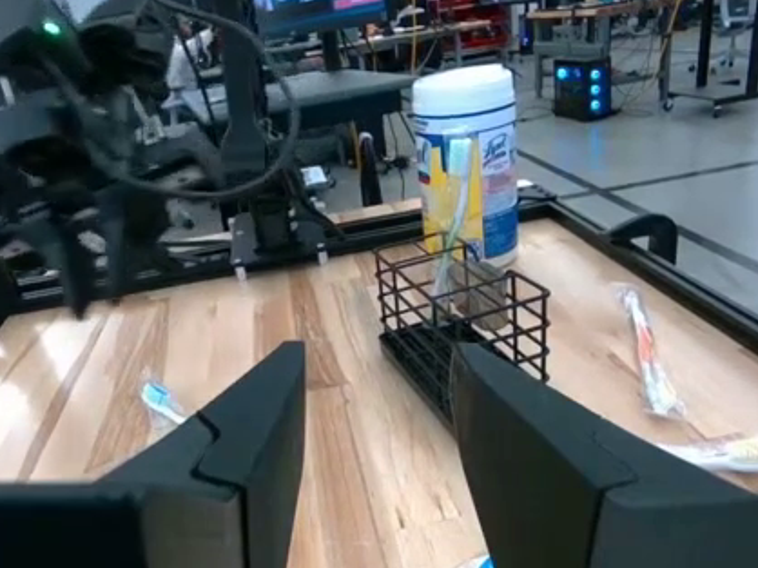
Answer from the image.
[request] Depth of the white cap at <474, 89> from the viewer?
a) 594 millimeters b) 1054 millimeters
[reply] a) 594 millimeters
